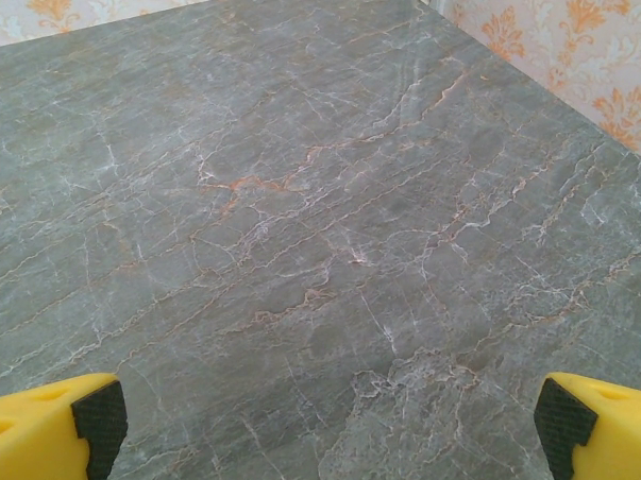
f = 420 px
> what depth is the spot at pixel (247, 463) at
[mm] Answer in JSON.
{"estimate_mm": 142}
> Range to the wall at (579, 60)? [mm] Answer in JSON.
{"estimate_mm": 303}
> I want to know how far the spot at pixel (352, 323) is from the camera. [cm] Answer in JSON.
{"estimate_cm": 17.2}
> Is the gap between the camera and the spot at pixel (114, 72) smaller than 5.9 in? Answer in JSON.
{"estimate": false}
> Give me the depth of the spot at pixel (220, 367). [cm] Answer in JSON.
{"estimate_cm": 16.4}
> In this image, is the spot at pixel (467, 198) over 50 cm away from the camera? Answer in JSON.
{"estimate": false}
